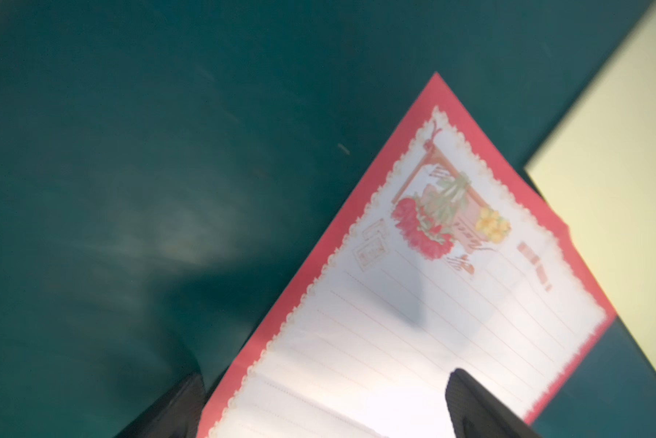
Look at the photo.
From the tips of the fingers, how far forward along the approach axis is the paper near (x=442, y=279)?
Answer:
~27 millimeters
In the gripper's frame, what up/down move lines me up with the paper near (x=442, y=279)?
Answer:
up: 21 millimeters
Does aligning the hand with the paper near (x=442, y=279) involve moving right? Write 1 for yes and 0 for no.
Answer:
1
